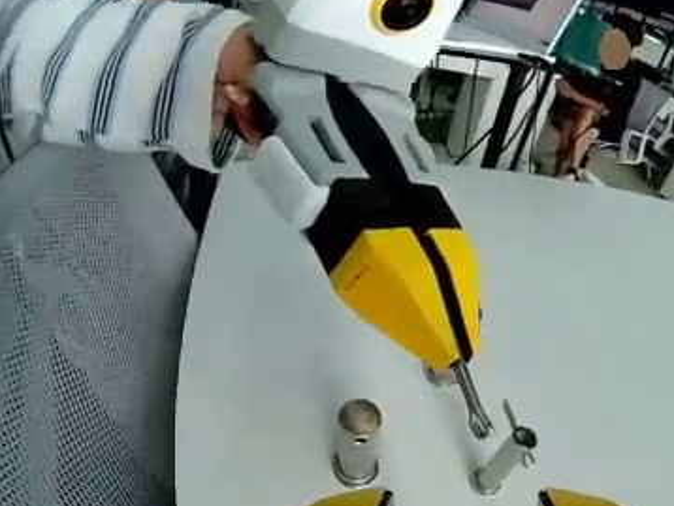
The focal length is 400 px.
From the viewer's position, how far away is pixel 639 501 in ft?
0.553

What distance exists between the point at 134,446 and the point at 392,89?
0.254 m

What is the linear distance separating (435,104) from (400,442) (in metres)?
2.524

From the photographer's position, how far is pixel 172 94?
0.597 feet

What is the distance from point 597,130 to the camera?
198.8 centimetres

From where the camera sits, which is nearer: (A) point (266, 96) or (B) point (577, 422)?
(A) point (266, 96)

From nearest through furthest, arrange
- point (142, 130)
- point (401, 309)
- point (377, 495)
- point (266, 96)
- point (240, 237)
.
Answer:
point (377, 495)
point (401, 309)
point (266, 96)
point (142, 130)
point (240, 237)

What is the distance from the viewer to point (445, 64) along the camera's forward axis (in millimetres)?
1732

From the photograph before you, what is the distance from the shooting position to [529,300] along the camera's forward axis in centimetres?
32.5

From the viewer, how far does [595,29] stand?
1280 mm

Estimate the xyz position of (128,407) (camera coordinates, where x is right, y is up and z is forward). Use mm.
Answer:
(-146, -92, 227)

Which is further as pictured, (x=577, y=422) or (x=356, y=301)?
(x=577, y=422)

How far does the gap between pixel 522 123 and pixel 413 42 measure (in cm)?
192.7

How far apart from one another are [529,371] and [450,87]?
2.434 metres

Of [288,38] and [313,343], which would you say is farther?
[313,343]

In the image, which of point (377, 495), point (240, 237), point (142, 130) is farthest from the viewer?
point (240, 237)

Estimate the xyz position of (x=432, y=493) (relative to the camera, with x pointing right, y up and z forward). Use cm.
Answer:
(4.8, -13.6, 19.1)

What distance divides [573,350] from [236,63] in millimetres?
315

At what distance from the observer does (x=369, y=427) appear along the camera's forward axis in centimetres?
16.0

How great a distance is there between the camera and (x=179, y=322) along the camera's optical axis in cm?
31.2

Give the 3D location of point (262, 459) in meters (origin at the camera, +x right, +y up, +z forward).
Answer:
(-0.049, -0.116, 0.208)

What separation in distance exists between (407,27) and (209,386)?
0.232m

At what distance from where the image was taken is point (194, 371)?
254mm
